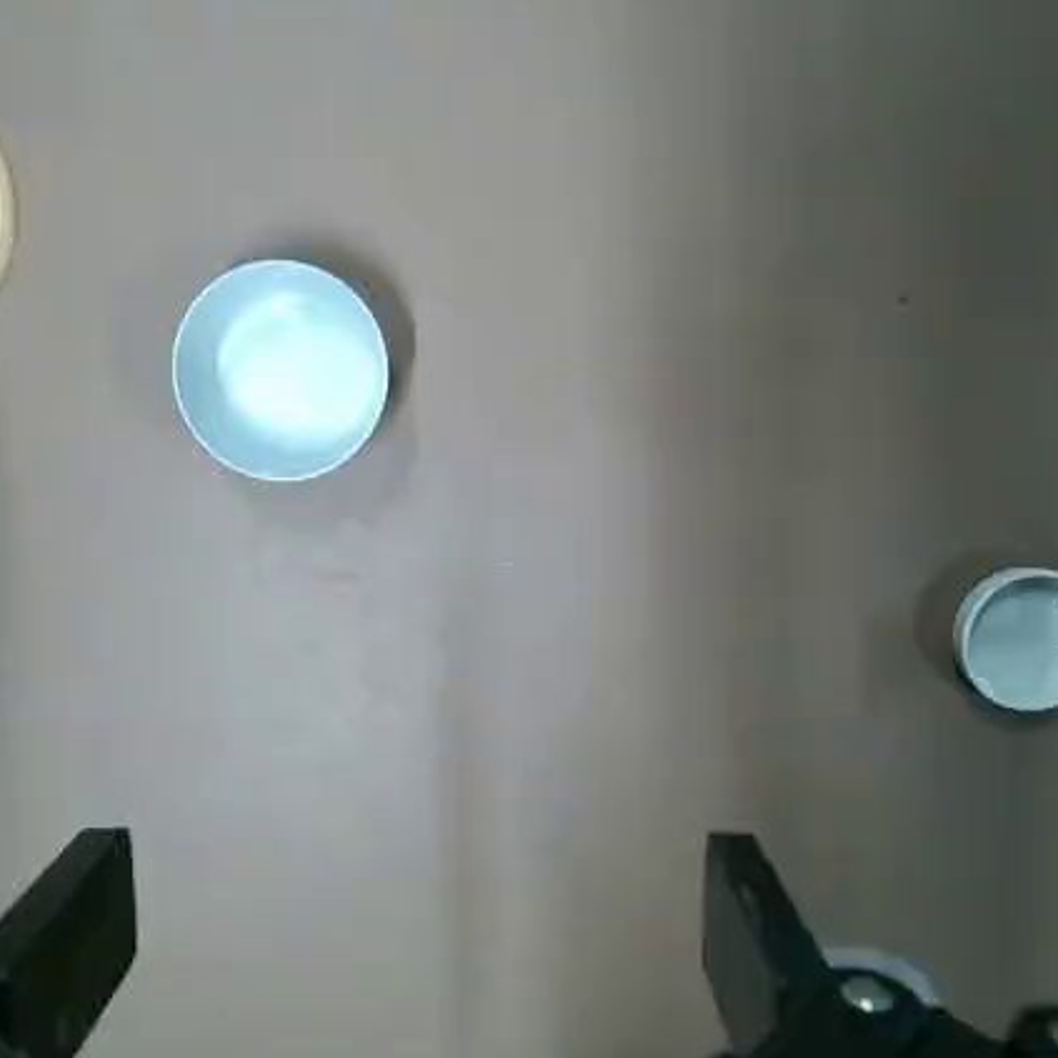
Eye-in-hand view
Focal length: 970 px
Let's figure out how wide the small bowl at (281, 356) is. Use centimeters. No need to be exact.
To fit around the small bowl at (281, 356), the fingers should spread 12 cm.
